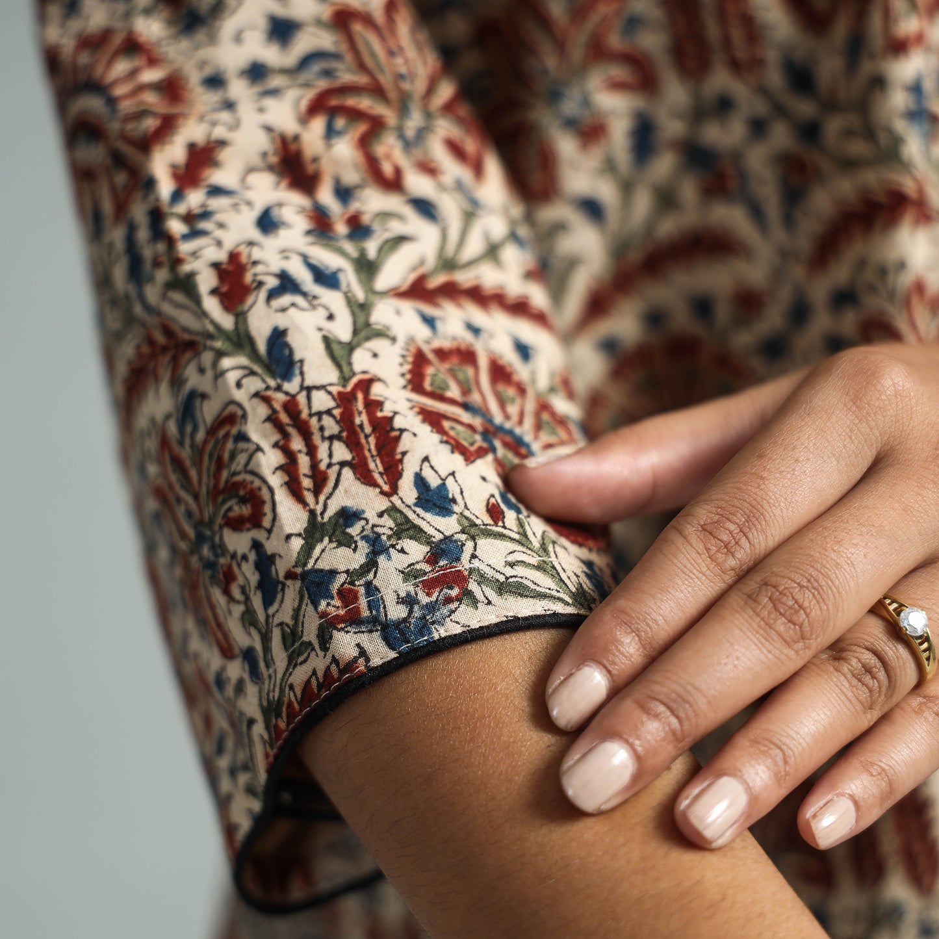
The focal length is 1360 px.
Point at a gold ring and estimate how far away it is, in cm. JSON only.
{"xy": [911, 631], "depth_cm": 26.8}
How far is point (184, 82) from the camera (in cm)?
30.7
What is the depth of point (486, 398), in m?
0.29
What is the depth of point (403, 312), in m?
0.28
